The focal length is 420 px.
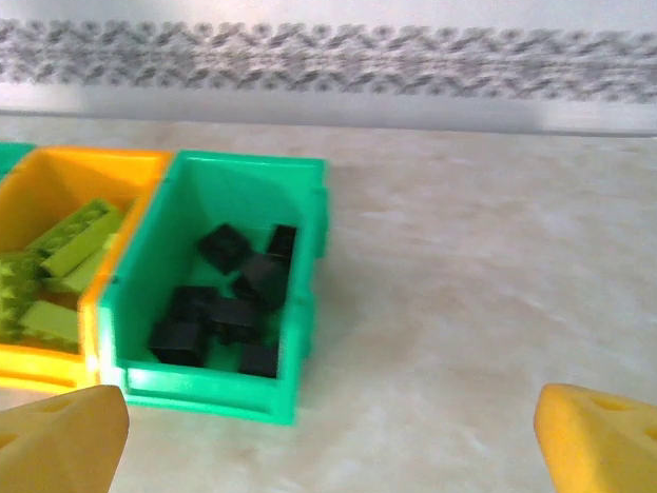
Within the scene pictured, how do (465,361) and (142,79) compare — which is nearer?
(465,361)

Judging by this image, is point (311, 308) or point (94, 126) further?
point (94, 126)

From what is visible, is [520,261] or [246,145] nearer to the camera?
[520,261]

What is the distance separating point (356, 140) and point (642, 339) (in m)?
0.311

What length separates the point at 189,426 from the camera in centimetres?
27.3

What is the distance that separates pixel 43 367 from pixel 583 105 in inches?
20.74

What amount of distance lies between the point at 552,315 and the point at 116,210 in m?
0.348

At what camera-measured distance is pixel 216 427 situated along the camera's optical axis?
10.73 inches

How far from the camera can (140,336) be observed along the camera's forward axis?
26.9cm

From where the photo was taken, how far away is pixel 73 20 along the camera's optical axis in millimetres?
420

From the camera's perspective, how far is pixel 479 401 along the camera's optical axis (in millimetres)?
277

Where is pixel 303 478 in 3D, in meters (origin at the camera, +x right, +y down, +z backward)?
(-0.016, 0.143, -0.252)

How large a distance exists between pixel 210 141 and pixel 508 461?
15.93 inches

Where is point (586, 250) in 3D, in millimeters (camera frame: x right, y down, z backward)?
(221, 3, -352)

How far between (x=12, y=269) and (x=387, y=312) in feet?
0.875

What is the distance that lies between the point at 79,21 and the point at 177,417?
0.403 metres

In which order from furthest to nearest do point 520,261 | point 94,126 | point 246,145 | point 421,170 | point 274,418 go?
point 94,126, point 246,145, point 421,170, point 520,261, point 274,418

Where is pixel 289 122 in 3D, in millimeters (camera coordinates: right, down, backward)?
(-45, -144, -484)

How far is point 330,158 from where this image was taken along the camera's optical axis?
17.11 inches

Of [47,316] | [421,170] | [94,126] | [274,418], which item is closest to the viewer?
[274,418]

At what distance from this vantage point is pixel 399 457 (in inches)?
10.14

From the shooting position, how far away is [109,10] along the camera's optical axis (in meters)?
0.408

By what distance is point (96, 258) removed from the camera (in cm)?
31.6
